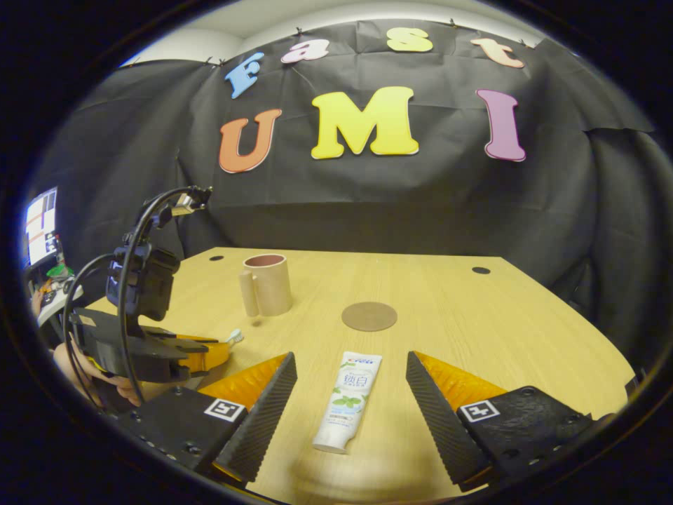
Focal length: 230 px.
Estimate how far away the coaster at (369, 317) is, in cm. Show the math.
True size ≈ 9.2 cm
Opposite edges: (341, 317), (397, 317)
Size in pixels = 397 - 341 = 56 px
Depth = focal length × true size / size in pixels = 230 × 9.2 / 56 = 37.8 cm
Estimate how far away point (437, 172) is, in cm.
58.9
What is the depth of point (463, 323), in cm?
32.3
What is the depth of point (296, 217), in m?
0.736
